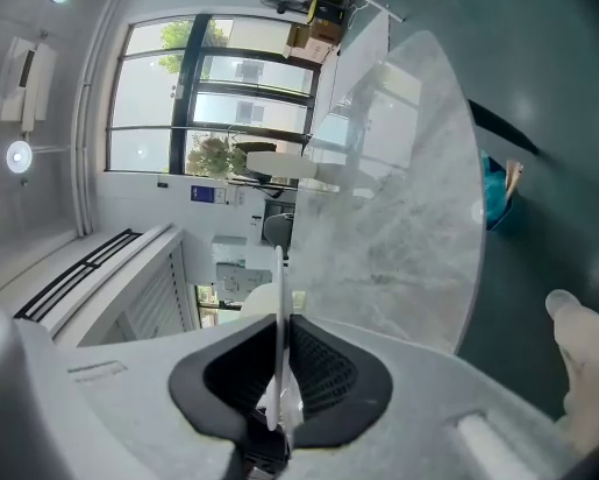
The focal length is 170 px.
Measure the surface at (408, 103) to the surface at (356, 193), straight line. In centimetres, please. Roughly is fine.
16
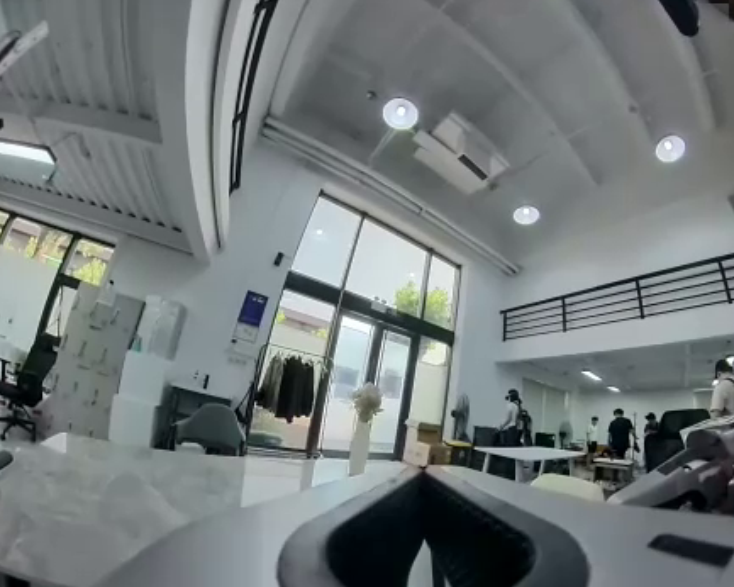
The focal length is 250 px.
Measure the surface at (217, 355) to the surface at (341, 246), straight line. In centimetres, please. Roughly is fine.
276
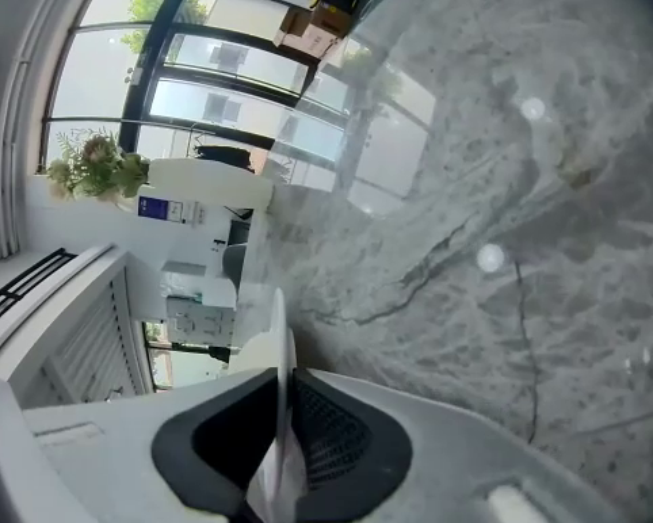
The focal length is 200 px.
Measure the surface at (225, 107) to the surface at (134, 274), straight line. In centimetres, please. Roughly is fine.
309
